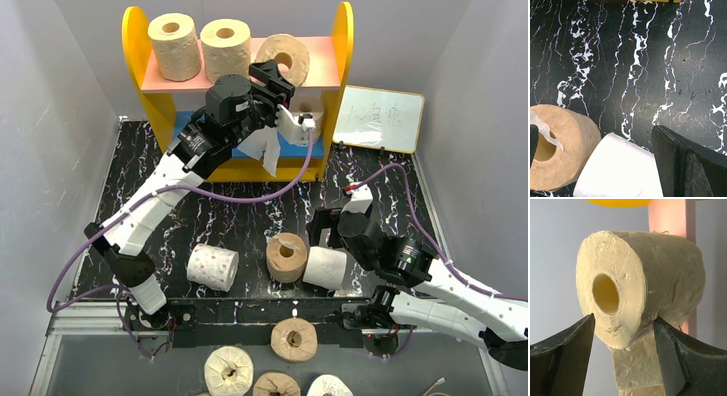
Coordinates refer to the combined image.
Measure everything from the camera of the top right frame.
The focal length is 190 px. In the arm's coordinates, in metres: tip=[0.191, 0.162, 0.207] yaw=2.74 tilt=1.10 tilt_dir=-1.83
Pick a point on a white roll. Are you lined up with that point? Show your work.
White roll: at (619, 183)
Going straight down, the gripper lands at: (623, 136)
Error right in the image ≈ 0.002 m
Error up in the image ≈ -0.057 m
Image right, in the arm's axes = (cos(yaw), sin(yaw)) = (cos(2.74), sin(2.74)) = (-0.920, 0.391)
Image up, in the arm's axes = (-sin(yaw), cos(yaw)) = (-0.391, -0.920)
Move = error right × image right + error up × image up = 0.002 × (-0.920, 0.391) + (-0.057) × (-0.391, -0.920) = (0.020, 0.053) m
New position = tip + move = (0.191, 0.162) + (0.020, 0.053) = (0.211, 0.215) m
Distance to move = √(0.020² + 0.053²) = 0.057 m
Lined up (within 0.02 m)? 0.057 ≥ 0.02, so no
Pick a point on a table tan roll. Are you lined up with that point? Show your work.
Table tan roll: at (563, 142)
Going straight down, the gripper lands at: (623, 136)
Error right in the image ≈ -0.067 m
Error up in the image ≈ -0.008 m
Image right, in the arm's axes = (cos(yaw), sin(yaw)) = (cos(2.74), sin(2.74)) = (-0.920, 0.391)
Image up, in the arm's axes = (-sin(yaw), cos(yaw)) = (-0.391, -0.920)
Move = error right × image right + error up × image up = -0.067 × (-0.920, 0.391) + (-0.008) × (-0.391, -0.920) = (0.065, -0.019) m
New position = tip + move = (0.191, 0.162) + (0.065, -0.019) = (0.256, 0.143) m
Distance to move = √(0.065² + (-0.019)²) = 0.068 m
Lined up (within 0.02 m)? 0.068 ≥ 0.02, so no
